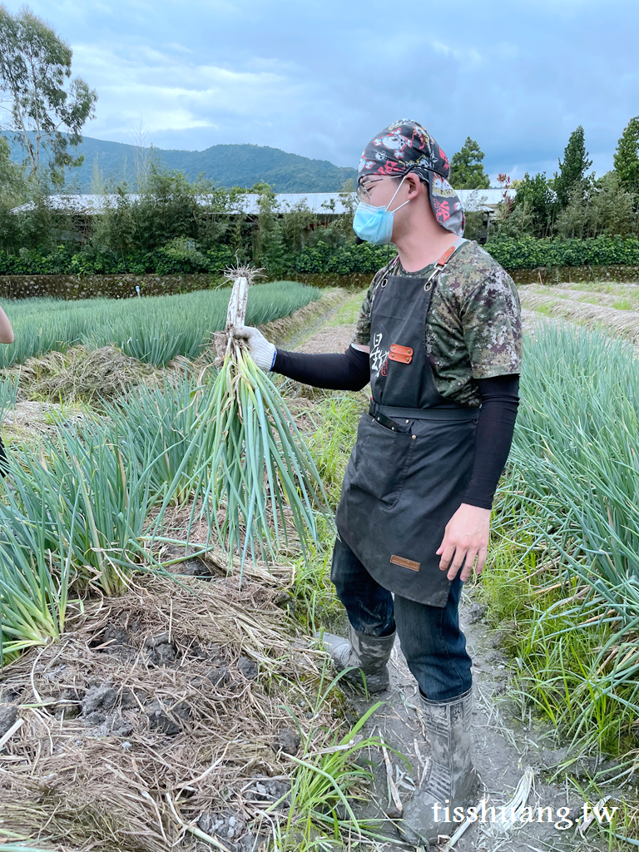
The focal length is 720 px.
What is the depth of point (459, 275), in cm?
147.2
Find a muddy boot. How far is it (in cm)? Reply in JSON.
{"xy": [361, 657], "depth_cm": 195.3}
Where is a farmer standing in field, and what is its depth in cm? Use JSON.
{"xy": [418, 448], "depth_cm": 155.3}
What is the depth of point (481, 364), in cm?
144.2
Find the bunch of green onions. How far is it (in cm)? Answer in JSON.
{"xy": [248, 457], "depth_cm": 168.8}
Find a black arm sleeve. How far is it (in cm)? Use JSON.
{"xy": [492, 436], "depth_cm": 143.7}
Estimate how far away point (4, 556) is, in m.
1.722
